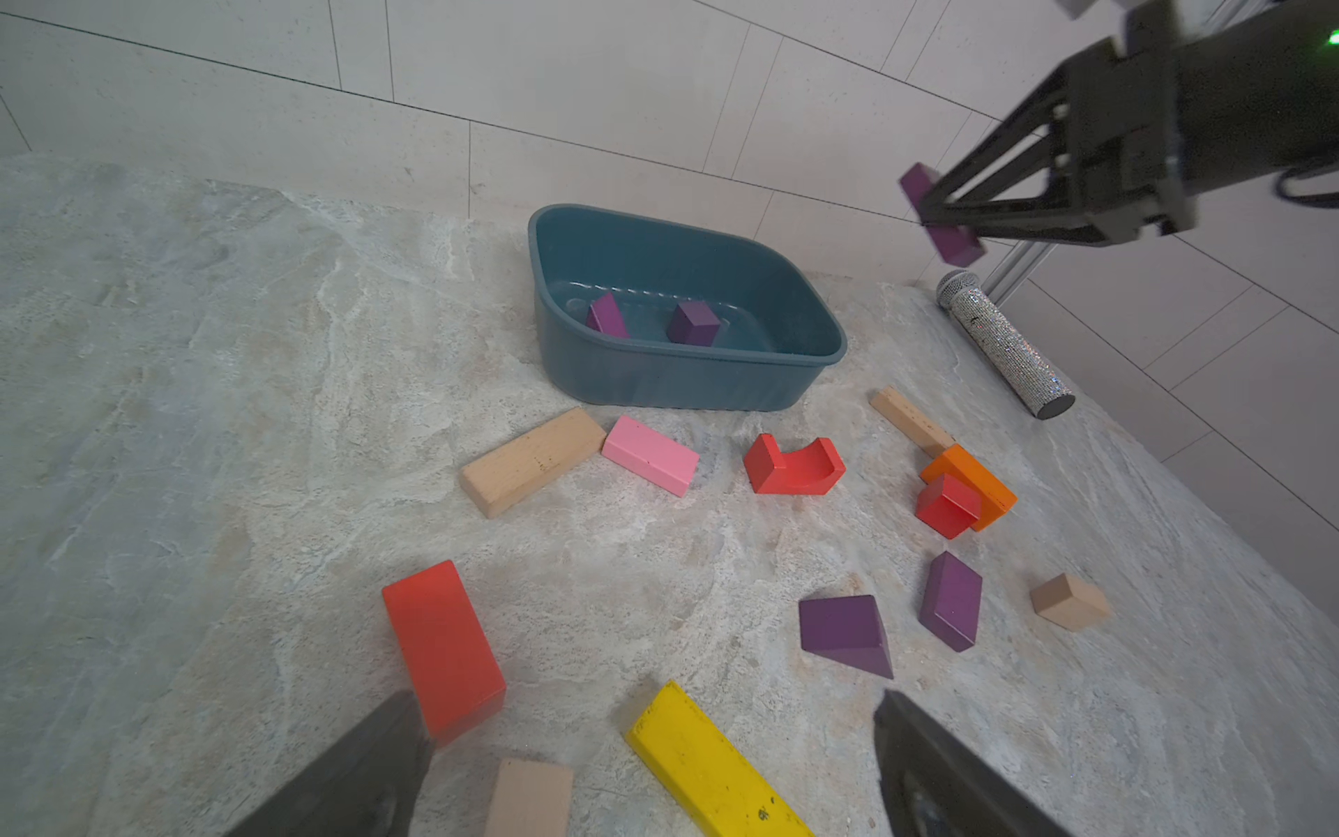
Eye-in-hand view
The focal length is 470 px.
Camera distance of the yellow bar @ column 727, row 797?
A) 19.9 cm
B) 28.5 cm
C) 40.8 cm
A
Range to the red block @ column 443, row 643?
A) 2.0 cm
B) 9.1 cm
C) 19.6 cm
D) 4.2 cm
C
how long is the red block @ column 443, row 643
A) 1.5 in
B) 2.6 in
B
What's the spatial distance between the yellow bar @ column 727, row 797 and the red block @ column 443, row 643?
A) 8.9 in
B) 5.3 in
B
